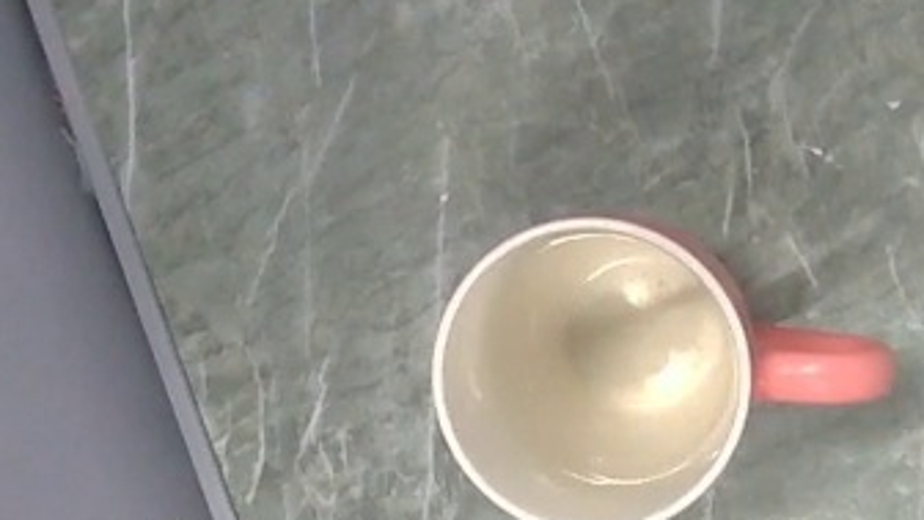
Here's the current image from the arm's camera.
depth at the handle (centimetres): 27.0
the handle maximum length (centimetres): 3.6
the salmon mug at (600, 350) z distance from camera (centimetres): 37.4
